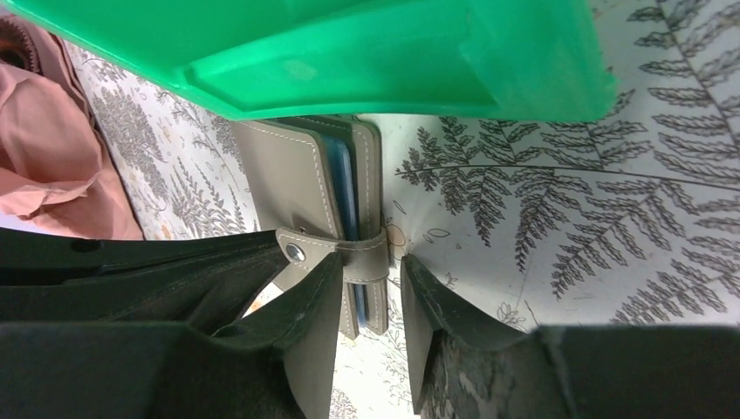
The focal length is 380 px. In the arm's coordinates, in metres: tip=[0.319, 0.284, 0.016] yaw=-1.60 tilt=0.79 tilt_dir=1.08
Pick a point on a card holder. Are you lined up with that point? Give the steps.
Card holder: pixel (281, 147)
Where the gripper would land if lowered straight down: (371, 260)
Error right in the picture ≈ -0.037 m
Error up in the picture ≈ 0.041 m
Picture right, in the arm's axes = (cos(yaw), sin(yaw)) = (cos(-1.60), sin(-1.60)) = (-0.029, -1.000)
Picture up, in the arm's axes = (-sin(yaw), cos(yaw)) = (1.000, -0.029)
Move = error right × picture right + error up × picture up = -0.037 × (-0.029, -1.000) + 0.041 × (1.000, -0.029) = (0.042, 0.036) m
Goal = tip + move = (0.319, 0.284) + (0.042, 0.036) = (0.361, 0.320) m
Length of the move = √(0.042² + 0.036²) = 0.055 m
Lined up (within 0.02 m)? 0.055 ≥ 0.02, so no
